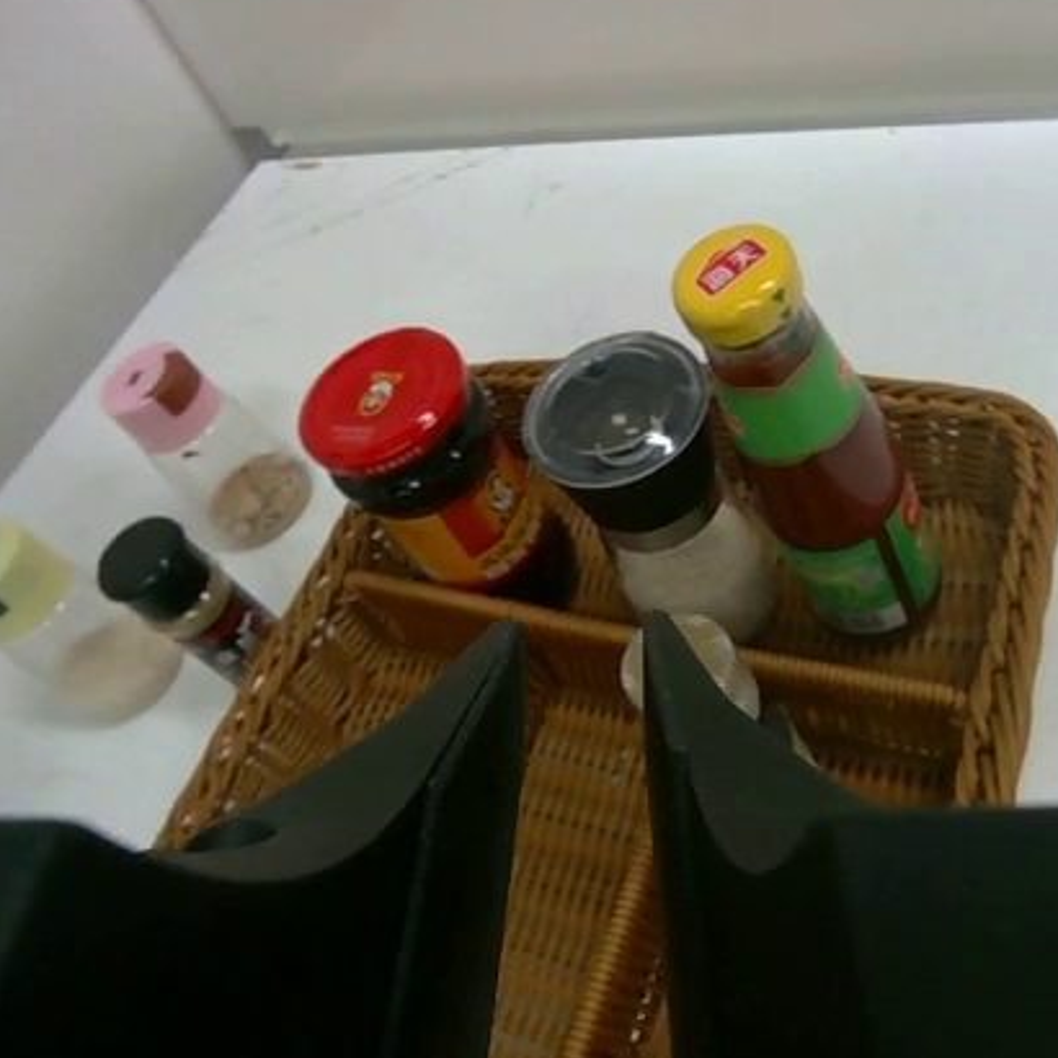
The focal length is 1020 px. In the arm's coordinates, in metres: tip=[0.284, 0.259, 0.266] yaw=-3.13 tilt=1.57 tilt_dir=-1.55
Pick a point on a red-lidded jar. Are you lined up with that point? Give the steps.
Red-lidded jar: pixel (396, 414)
Going straight down, the gripper lands at: (856, 1025)
Offset right in the picture ≈ -0.111 m
Offset up in the picture ≈ 0.173 m
Picture right, in the arm's axes = (cos(yaw), sin(yaw)) = (cos(-3.13), sin(-3.13)) = (-1.000, -0.012)
Picture up, in the arm's axes = (-sin(yaw), cos(yaw)) = (0.012, -1.000)
Move = offset right × picture right + offset up × picture up = -0.111 × (-1.000, -0.012) + 0.173 × (0.012, -1.000) = (0.113, -0.172) m
Goal = tip + move = (0.284, 0.259) + (0.113, -0.172) = (0.397, 0.087) m
Length of the move = √(0.113² + (-0.172)²) = 0.206 m
Lined up (within 0.02 m)? 0.206 ≥ 0.02, so no
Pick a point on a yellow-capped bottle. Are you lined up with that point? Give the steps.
Yellow-capped bottle: pixel (827, 465)
Going straight down, the gripper lands at: (856, 1025)
Offset right in the picture ≈ 0.031 m (measured in the arm's xy plane; from this camera angle, the point appears left of the landing spot)
Offset up in the picture ≈ 0.122 m
Picture right, in the arm's axes = (cos(yaw), sin(yaw)) = (cos(-3.13), sin(-3.13)) = (-1.000, -0.012)
Picture up, in the arm's axes = (-sin(yaw), cos(yaw)) = (0.012, -1.000)
Move = offset right × picture right + offset up × picture up = 0.031 × (-1.000, -0.012) + 0.122 × (0.012, -1.000) = (-0.030, -0.122) m
Goal = tip + move = (0.284, 0.259) + (-0.030, -0.122) = (0.254, 0.137) m
Length of the move = √((-0.030)² + (-0.122)²) = 0.126 m
Lined up (within 0.02 m)? 0.126 ≥ 0.02, so no
